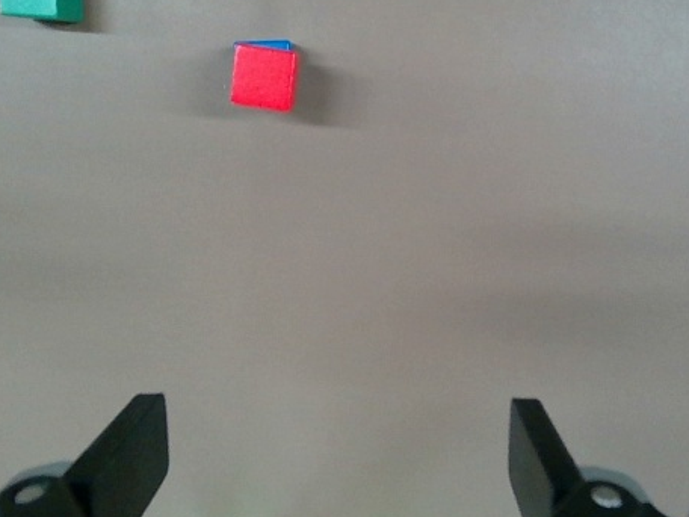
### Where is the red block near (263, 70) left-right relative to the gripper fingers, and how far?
left 8.5cm

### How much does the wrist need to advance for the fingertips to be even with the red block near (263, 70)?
33.8cm

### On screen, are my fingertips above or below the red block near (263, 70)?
below

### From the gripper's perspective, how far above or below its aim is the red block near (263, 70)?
up 12.9cm

